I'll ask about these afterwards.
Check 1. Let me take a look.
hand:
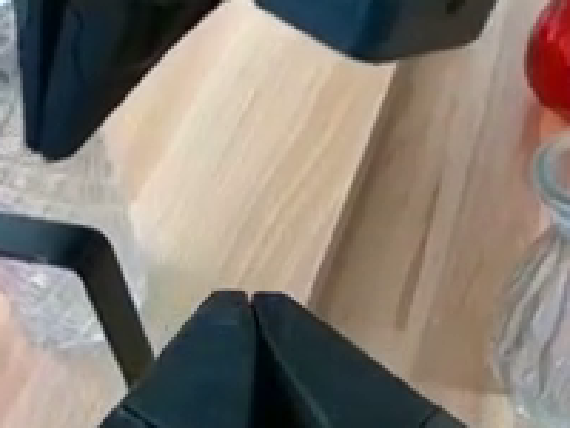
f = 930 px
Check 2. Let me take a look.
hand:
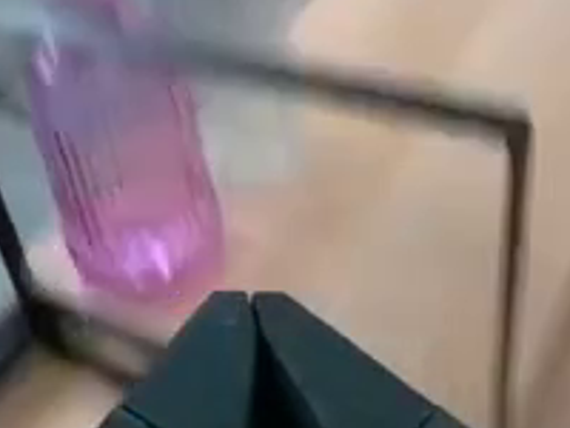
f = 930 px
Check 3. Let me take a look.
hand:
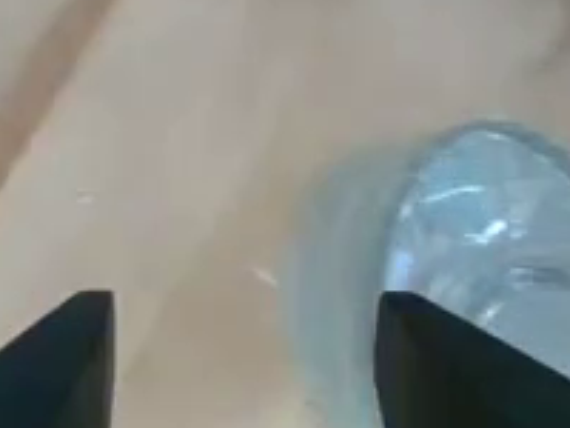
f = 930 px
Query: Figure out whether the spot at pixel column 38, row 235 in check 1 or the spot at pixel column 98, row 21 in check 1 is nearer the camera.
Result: the spot at pixel column 38, row 235 in check 1
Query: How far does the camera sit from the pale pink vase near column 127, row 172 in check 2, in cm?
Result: 32.8 centimeters
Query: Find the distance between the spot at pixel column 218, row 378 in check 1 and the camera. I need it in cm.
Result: 8.1 centimeters
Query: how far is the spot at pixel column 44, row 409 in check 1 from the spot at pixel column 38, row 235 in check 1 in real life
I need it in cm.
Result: 15.3 centimeters
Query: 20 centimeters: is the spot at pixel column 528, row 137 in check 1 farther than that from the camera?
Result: yes
